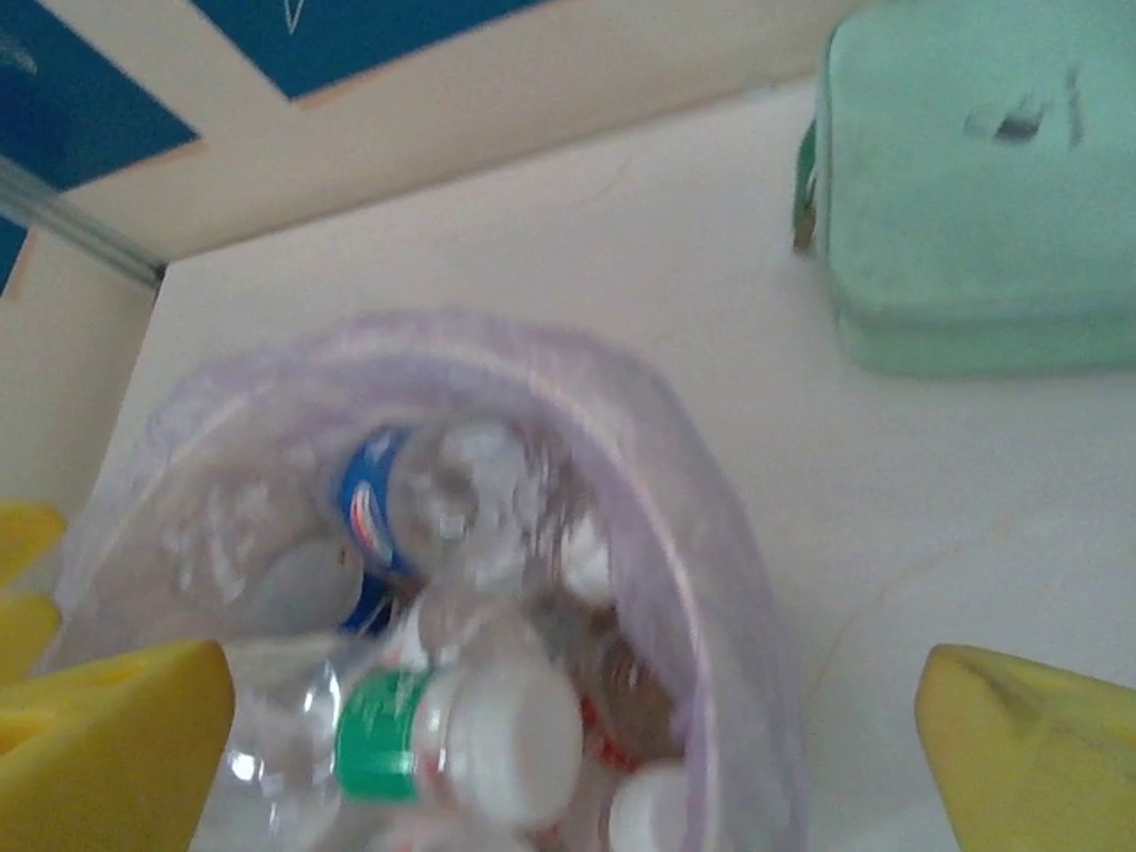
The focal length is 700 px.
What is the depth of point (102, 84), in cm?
67.7
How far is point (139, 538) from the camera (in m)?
0.278
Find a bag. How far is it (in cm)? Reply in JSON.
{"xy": [277, 409], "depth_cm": 28.5}
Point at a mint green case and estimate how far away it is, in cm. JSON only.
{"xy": [971, 190], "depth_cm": 40.1}
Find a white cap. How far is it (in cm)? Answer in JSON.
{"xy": [515, 744], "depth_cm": 17.6}
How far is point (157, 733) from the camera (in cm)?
7.9
